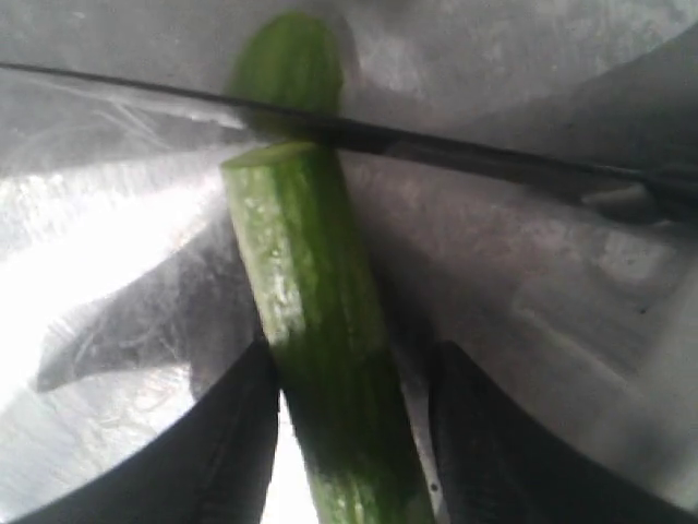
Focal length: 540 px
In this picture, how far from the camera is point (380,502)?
about 9.8 centimetres
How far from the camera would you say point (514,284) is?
about 11.8 centimetres
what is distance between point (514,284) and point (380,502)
about 5.3 centimetres
